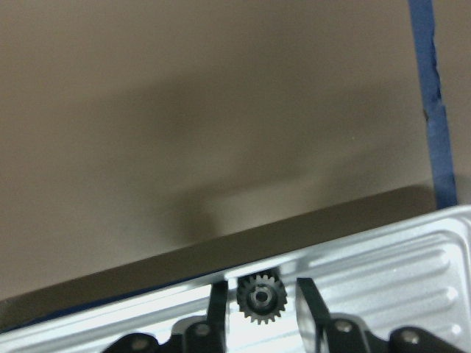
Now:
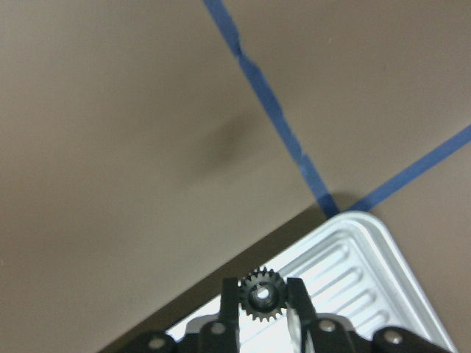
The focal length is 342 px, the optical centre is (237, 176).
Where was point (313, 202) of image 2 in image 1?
[427, 179]
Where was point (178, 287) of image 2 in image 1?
[202, 237]
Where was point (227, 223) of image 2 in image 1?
[300, 167]
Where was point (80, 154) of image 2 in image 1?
out of view
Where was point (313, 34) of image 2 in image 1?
out of view
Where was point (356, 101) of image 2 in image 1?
out of view
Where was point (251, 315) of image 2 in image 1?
on the gripper
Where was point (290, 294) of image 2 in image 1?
on the gripper
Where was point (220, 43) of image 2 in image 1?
out of view
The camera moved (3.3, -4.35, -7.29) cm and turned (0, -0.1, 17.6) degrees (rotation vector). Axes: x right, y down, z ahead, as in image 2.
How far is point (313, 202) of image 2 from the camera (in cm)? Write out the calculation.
Same point in image 1: (427, 179)
Lens distortion: small
Without the rotation = (427, 179) rotated by (0, 0.1, -17.6) degrees = (420, 121)
Disparity in x = 420 - 313 = 107 px
Pixels from centre = 420 - 237 = 183 px
Depth = (focal length · move right - pixels from centre · move ahead) / disparity = (342 · 3.3 - 183 · (-7.29)) / 107 = (1128.6 - (-1334.07)) / 107 = 2462.67 / 107 = 23.0 cm
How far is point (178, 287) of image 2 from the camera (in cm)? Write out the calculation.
Same point in image 1: (202, 237)
Lens distortion: small
Without the rotation = (202, 237) rotated by (0, 0.1, -17.6) degrees = (223, 245)
Disparity in x = 223 - 178 = 45 px
Pixels from centre = 223 - 237 = -14 px
Depth = (focal length · move right - pixels from centre · move ahead) / disparity = (342 · 3.3 - (-14) · (-7.29)) / 45 = (1128.6 - 102.06) / 45 = 1026.54 / 45 = 22.8 cm
